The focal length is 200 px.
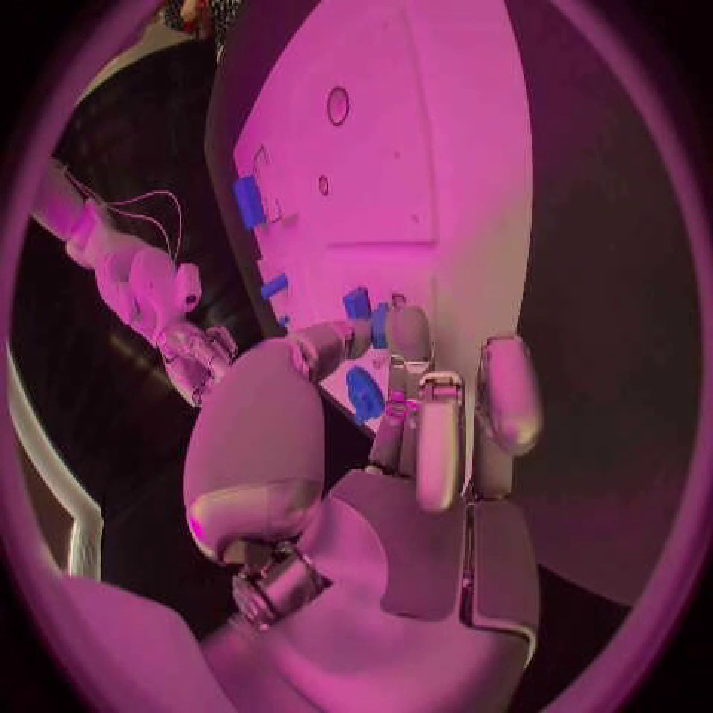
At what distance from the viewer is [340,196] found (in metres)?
0.134

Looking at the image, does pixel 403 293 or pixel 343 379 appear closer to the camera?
pixel 403 293

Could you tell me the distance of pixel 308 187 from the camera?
0.513 ft

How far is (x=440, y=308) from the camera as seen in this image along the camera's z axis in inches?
4.95

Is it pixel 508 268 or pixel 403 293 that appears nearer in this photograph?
pixel 508 268

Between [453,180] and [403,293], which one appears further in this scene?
[403,293]

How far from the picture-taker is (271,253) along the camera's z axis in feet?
0.954

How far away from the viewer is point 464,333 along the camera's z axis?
0.396 ft

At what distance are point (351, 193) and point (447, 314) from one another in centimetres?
9.6

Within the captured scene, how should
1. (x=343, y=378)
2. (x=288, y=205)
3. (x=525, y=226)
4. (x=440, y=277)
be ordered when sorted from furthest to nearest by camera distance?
(x=343, y=378) → (x=288, y=205) → (x=440, y=277) → (x=525, y=226)

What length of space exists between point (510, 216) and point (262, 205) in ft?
0.936

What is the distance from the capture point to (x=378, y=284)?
0.155 meters

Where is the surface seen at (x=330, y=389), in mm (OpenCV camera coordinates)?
(-60, 54, 392)

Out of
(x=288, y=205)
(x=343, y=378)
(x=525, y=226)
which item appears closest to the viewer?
(x=525, y=226)

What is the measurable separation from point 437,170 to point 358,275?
95 mm

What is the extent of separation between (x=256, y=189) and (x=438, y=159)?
0.846ft

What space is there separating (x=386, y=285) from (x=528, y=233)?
0.100 m

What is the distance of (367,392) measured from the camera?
23.6cm

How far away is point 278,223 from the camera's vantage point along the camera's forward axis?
0.771 ft

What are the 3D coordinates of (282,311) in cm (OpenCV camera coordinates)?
(-13.9, -6.5, 34.0)

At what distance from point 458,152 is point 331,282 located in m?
0.151

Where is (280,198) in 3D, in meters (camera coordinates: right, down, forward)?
(-0.085, -0.133, 0.175)

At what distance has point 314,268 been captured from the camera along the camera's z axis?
21.4 centimetres
